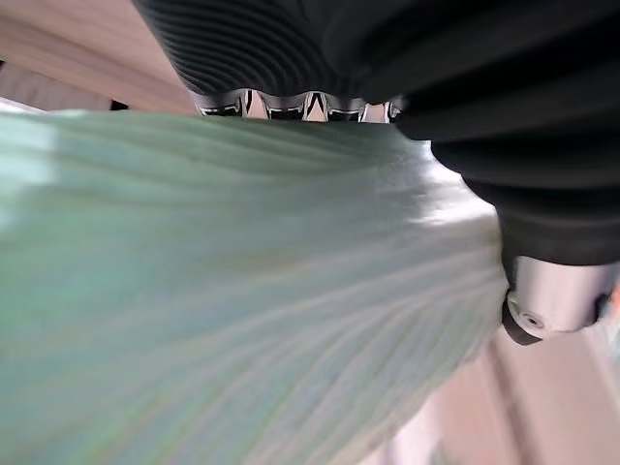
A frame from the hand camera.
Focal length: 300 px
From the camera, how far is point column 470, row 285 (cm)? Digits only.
9.9
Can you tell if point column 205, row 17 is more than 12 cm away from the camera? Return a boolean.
False
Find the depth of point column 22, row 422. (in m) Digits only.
0.065
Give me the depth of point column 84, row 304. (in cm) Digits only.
7.9
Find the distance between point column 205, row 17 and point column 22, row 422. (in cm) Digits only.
9.5
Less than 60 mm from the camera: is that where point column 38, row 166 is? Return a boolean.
False
